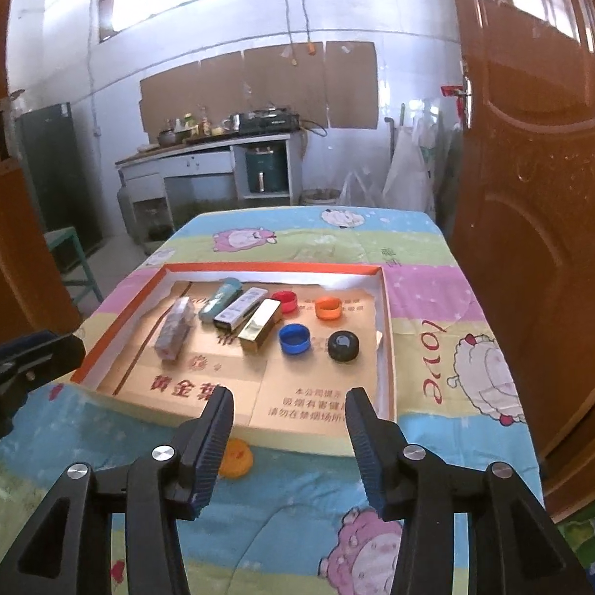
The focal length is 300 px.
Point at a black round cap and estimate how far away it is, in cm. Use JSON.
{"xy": [341, 344], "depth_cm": 27.3}
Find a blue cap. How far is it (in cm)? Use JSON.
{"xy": [296, 337], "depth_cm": 29.1}
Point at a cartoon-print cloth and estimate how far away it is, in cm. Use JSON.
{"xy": [290, 538], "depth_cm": 16.0}
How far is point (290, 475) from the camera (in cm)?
19.6
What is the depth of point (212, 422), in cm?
9.4
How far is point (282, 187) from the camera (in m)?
1.688
